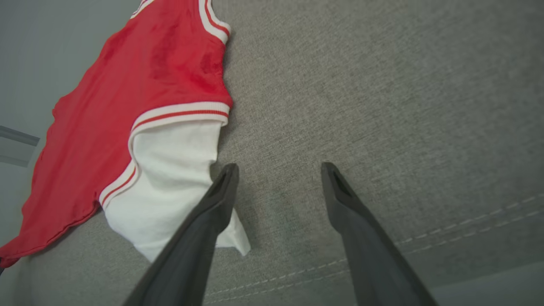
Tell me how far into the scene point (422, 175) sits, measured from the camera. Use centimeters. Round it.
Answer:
It's roughly 10 centimeters from the lens.
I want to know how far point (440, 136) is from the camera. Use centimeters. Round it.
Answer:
Maybe 9 centimeters.
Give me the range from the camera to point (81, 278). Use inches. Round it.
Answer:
It's roughly 8 inches from the lens.
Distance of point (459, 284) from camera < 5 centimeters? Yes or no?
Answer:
no
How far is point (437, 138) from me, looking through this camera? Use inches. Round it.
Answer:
It's roughly 4 inches from the lens.
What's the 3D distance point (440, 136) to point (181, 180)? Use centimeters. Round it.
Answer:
Straight line: 14 centimeters.
